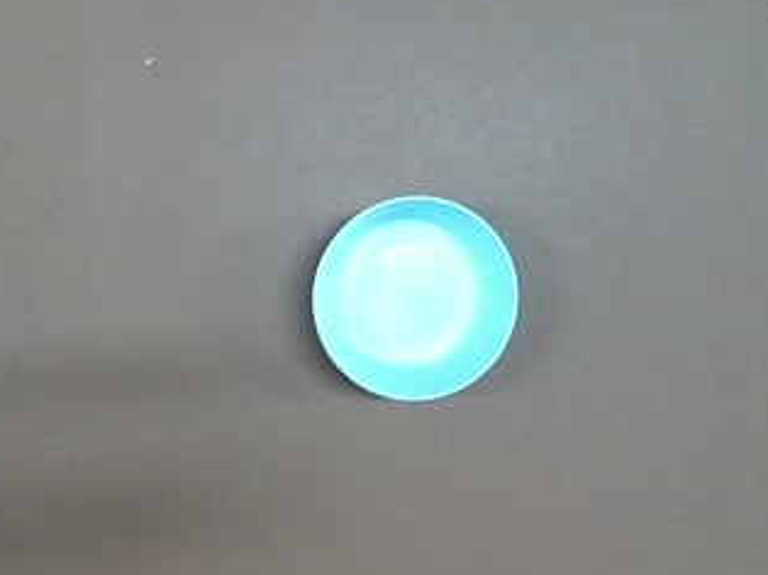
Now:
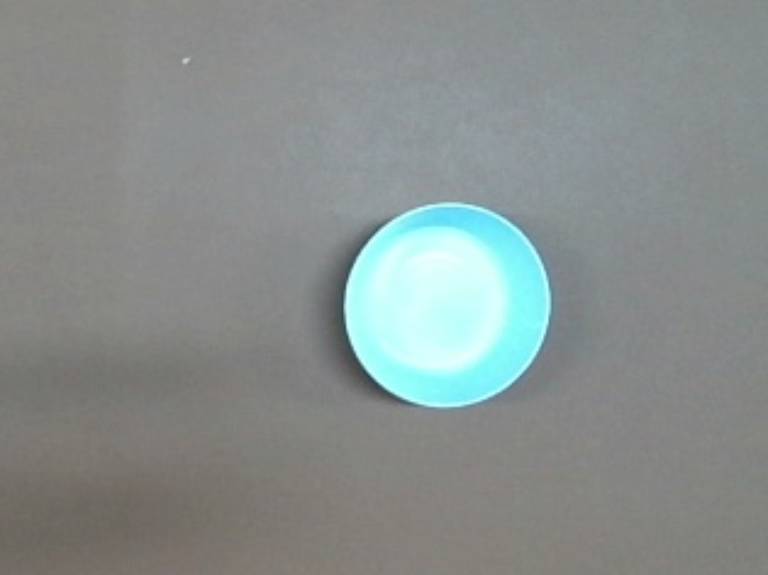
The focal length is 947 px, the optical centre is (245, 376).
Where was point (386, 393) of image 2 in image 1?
[358, 388]
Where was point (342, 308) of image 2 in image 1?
[311, 304]
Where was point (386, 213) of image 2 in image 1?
[353, 207]
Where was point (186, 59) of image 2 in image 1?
[149, 60]
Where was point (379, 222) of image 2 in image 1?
[346, 217]
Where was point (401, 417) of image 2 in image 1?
[374, 412]
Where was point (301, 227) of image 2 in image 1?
[269, 225]
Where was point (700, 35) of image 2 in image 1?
[663, 20]
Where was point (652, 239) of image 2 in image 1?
[620, 227]
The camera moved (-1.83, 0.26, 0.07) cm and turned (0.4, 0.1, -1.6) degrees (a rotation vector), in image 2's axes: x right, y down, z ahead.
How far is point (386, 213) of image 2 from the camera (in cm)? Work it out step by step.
Same point in image 1: (353, 207)
Lens distortion: small
With the camera's turn undone = (353, 207) rotated by (-0.4, -0.1, 1.6) degrees = (356, 217)
Disparity in x = 356 − 386 = -30 px
Pixels from centre = 356 − 245 = 111 px
Depth = (focal length × move right − pixels from centre × move ahead) / disparity = (947 × (-1.83) − 111 × 0.07) / (-30) = (-1733.01 − 7.77) / (-30) = -1740.78 / (-30) = 58.0 cm
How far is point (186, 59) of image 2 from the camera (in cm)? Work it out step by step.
Same point in image 1: (149, 60)
Lens distortion: small
With the camera's turn undone = (149, 60) rotated by (-0.4, -0.1, 1.6) degrees = (156, 65)
Disparity in x = 156 − 186 = -30 px
Pixels from centre = 156 − 245 = -89 px
Depth = (focal length × move right − pixels from centre × move ahead) / disparity = (947 × (-1.83) − (-89) × 0.07) / (-30) = (-1733.01 − (-6.23)) / (-30) = -1726.78 / (-30) = 57.6 cm
